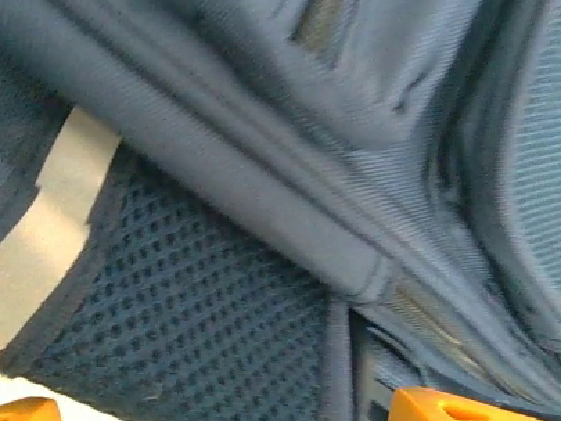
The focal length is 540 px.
- depth to point (308, 46): 10.1 cm
- point (514, 151) distance from viewpoint: 13.6 cm
- point (50, 28) camera range: 7.8 cm
- point (200, 20) range from camera: 9.0 cm
- 3D dist point (227, 378) to point (158, 129): 4.7 cm
